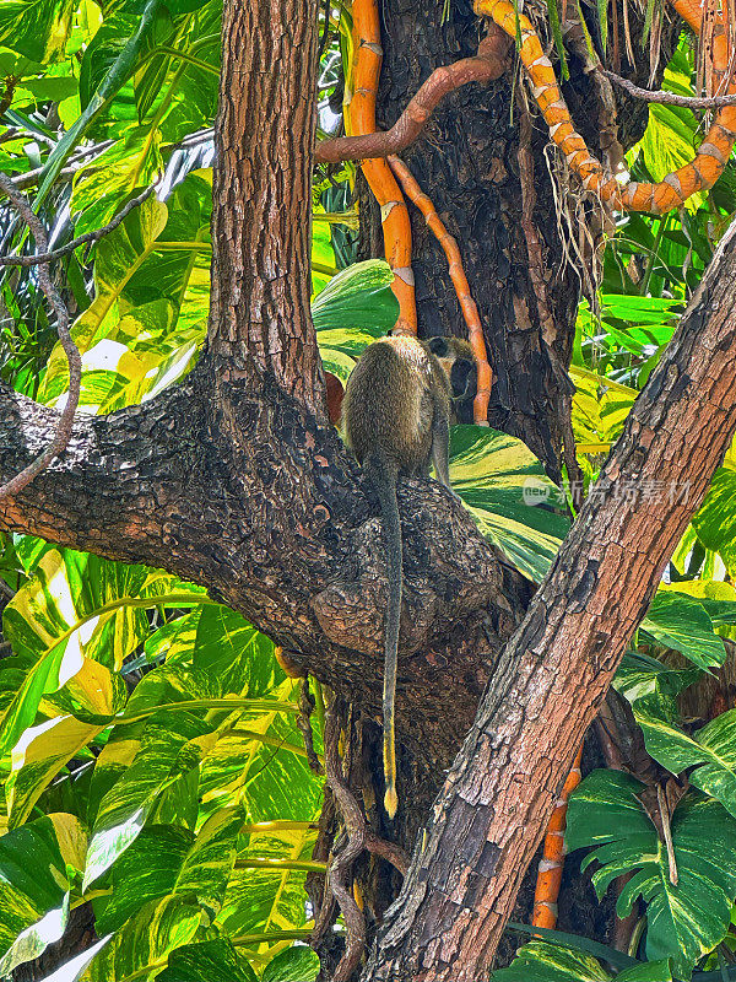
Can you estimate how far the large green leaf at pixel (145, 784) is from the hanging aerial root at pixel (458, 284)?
Roughly 0.92 m.

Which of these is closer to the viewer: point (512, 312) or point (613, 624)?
Point (613, 624).

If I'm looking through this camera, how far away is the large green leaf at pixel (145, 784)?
Roughly 2.51 m.

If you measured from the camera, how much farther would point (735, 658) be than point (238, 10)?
Roughly 0.41 m.

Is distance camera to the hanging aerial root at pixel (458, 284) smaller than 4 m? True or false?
True.

